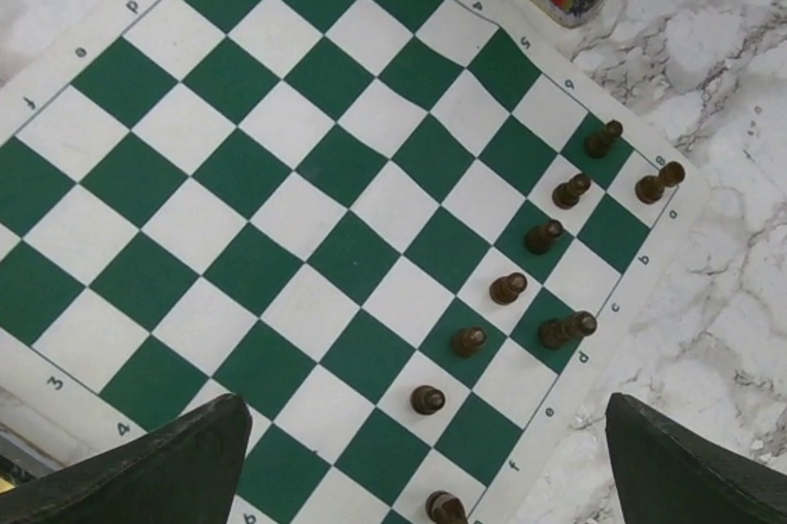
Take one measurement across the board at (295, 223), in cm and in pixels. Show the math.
Physical size ≈ 33.2 cm
Opposite edges: (46, 53), (571, 412)
Size in the image = sqrt((571 - 46)^2 + (412 - 53)^2) = 636 px
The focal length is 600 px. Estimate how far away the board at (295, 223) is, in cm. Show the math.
Depth = focal length * physical size / size in the image = 600 * 33.2 / 636 = 31.3 cm
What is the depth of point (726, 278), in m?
0.380
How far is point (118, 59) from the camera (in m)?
0.309
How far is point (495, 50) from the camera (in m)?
0.361
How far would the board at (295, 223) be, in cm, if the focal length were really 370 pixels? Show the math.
Depth = focal length * physical size / size in the image = 370 * 33.2 / 636 = 19.3 cm
